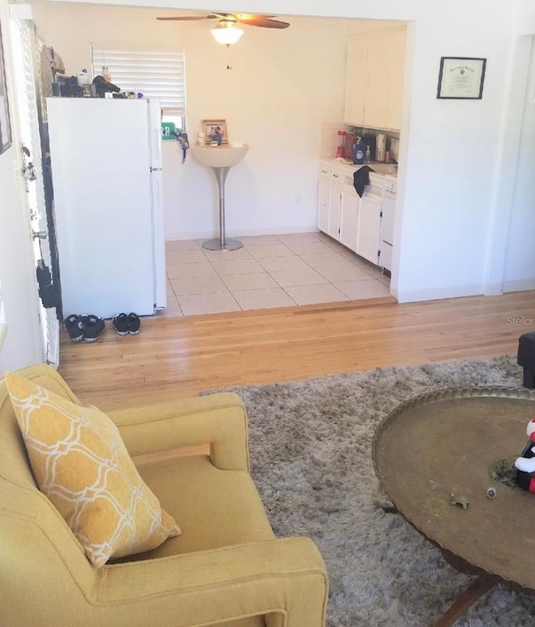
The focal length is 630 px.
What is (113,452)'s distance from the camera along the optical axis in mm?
1442

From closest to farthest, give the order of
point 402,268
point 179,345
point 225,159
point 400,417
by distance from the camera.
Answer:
1. point 400,417
2. point 179,345
3. point 402,268
4. point 225,159

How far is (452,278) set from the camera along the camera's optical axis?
16.3ft

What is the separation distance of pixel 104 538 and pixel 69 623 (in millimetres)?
167

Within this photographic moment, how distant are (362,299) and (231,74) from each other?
9.69 feet

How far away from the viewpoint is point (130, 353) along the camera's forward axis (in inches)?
154

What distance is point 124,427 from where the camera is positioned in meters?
1.86

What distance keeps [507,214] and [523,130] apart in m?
0.62

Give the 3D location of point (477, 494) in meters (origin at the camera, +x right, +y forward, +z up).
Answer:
(0.60, 1.80, -0.52)

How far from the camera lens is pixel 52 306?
11.2ft

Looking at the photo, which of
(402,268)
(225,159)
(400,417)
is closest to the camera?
(400,417)

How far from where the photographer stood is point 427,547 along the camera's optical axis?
2182 millimetres

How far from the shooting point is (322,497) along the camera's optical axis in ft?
8.10

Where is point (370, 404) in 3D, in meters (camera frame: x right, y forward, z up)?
(0.53, 3.20, -0.47)

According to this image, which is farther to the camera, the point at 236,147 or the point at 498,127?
the point at 236,147

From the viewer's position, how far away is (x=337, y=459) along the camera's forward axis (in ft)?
8.91

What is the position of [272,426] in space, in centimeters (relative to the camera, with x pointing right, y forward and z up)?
(3, 299, -54)

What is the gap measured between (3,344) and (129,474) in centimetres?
73

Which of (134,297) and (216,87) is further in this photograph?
(216,87)

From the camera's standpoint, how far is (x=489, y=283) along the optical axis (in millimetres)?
5044

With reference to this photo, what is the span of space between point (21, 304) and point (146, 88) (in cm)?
419

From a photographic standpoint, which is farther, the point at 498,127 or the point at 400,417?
the point at 498,127

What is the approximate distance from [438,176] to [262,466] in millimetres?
2897
